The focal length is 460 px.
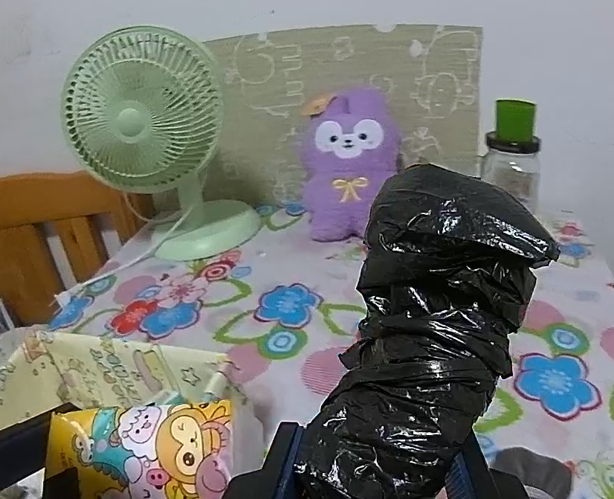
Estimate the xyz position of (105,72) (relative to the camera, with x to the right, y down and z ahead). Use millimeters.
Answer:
(-242, -215, 481)

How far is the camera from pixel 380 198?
0.129 m

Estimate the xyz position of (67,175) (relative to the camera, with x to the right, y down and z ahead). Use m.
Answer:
(-0.458, -0.155, 0.783)

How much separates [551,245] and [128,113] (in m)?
0.499

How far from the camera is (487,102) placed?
0.626 meters

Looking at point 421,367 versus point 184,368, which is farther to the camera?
point 184,368

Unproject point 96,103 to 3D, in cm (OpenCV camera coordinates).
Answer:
(-25.8, -18.2, 49.6)

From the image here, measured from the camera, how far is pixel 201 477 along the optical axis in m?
0.113

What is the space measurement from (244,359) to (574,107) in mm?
590

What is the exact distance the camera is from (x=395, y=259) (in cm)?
11.6

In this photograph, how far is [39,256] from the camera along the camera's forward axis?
888mm

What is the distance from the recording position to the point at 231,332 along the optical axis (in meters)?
0.467

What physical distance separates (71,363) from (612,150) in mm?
769

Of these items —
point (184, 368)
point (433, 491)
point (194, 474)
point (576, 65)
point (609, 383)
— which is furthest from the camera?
point (576, 65)

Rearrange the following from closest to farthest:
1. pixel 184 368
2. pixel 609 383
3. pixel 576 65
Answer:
1. pixel 184 368
2. pixel 609 383
3. pixel 576 65

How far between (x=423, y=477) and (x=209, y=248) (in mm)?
566

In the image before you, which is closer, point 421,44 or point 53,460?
point 53,460

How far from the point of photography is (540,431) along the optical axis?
298 millimetres

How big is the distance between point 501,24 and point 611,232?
1.300ft

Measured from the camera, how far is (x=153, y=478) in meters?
0.116

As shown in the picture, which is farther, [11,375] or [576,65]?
[576,65]

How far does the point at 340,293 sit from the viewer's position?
505 millimetres

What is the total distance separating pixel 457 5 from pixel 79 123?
1.734ft
